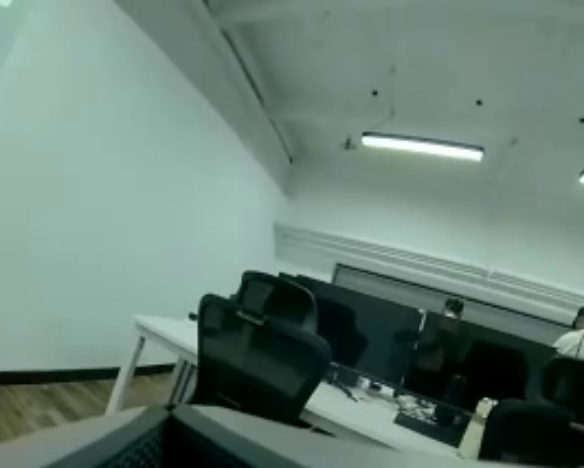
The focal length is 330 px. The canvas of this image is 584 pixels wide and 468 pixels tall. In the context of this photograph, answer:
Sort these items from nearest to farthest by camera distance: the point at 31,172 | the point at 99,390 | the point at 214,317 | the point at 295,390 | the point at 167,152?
the point at 295,390, the point at 214,317, the point at 31,172, the point at 99,390, the point at 167,152

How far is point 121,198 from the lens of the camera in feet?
6.678

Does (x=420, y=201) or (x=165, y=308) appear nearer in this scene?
(x=165, y=308)

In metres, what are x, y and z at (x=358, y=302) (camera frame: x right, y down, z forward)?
(0.316, 0.310, 1.586)

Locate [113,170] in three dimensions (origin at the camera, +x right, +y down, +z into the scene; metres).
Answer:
(-1.143, -0.438, 1.917)

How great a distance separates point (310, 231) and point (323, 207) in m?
0.441

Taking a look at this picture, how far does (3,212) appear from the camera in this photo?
122.7cm

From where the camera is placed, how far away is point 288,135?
492.7 centimetres

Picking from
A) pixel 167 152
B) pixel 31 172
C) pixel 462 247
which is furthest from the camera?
pixel 462 247

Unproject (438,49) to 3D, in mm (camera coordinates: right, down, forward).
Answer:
(1442, -1661, 2979)

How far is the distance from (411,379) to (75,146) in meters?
2.119

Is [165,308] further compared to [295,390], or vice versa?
[165,308]

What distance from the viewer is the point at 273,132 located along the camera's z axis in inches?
175.01

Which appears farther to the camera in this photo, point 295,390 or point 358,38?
point 358,38

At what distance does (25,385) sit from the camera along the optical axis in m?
1.439

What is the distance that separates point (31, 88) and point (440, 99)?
3.815 metres

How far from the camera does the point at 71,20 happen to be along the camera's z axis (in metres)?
1.408

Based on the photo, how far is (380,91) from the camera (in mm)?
3735

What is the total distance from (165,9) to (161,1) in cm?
8.4

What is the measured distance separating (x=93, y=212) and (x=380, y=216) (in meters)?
3.777

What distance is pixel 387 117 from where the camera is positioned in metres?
3.904

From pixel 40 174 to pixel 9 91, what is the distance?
486 millimetres

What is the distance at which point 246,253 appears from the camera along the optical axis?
4.079 metres
